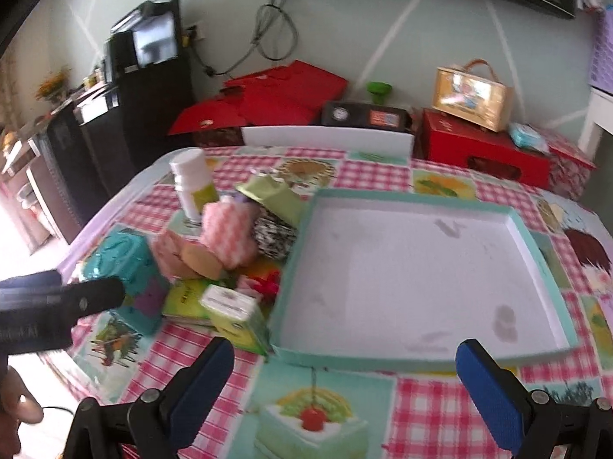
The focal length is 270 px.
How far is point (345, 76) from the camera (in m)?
0.691
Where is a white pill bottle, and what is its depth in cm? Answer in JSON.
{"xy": [192, 183], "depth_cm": 31.2}
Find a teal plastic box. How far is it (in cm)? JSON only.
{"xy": [120, 268], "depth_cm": 18.1}
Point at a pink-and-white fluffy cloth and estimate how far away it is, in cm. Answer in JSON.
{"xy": [227, 233], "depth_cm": 25.7}
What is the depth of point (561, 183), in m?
0.547
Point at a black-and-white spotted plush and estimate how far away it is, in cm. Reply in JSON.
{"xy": [275, 235], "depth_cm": 27.2}
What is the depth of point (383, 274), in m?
0.283
